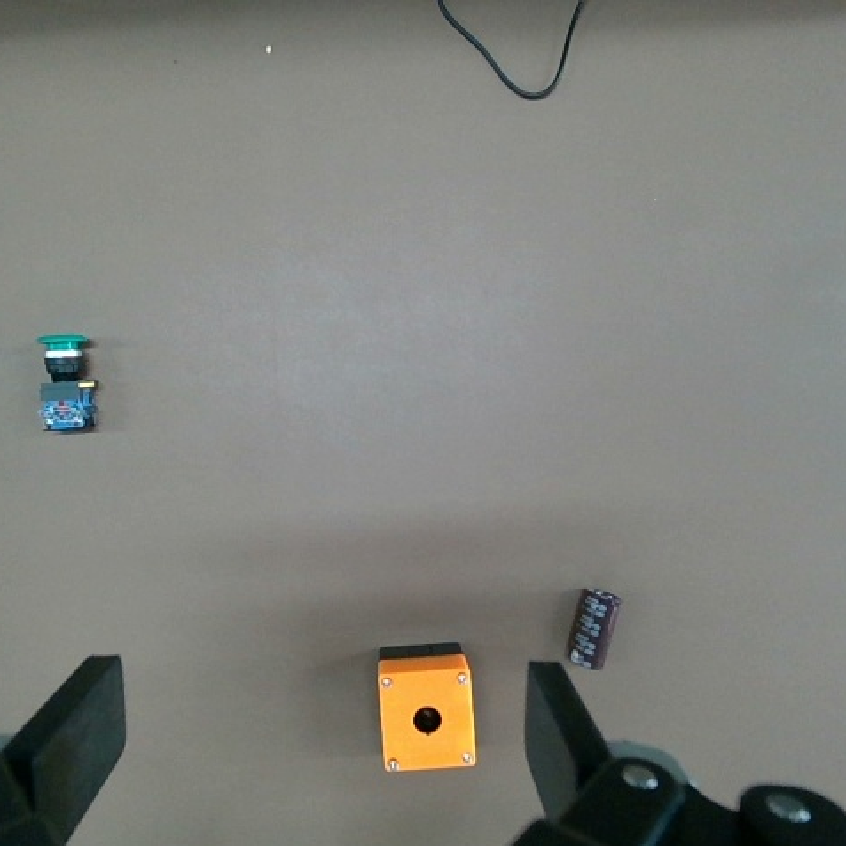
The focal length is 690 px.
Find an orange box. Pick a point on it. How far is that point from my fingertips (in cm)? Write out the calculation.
Where the fingertips would meet: pixel (331, 678), depth ≈ 16.4 cm
Orange box: pixel (421, 678), depth ≈ 53.5 cm
Ahead = object depth − fingertip depth = 53.5 − 16.4 = 37.1 cm
Right of the fingertips ≈ 4.5 cm
Down from the fingertips ≈ 13.5 cm
Straight-line distance = √(ahead² + right² + down²) = √(37.1² + 4.5² + 13.5²) = 39.7 cm
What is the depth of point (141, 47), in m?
0.58
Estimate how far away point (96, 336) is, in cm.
58.7
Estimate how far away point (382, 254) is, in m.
0.58
